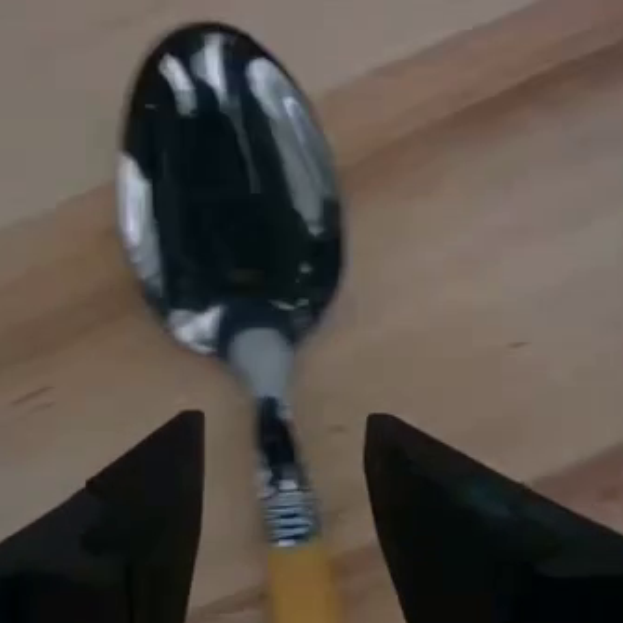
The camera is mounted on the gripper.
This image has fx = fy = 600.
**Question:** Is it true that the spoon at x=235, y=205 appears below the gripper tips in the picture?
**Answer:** no

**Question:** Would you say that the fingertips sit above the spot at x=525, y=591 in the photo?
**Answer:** yes

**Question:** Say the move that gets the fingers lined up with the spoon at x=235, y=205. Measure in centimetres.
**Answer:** left by 1.1, then up by 4.2

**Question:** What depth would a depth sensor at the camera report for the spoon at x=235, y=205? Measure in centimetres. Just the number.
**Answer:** 10.5

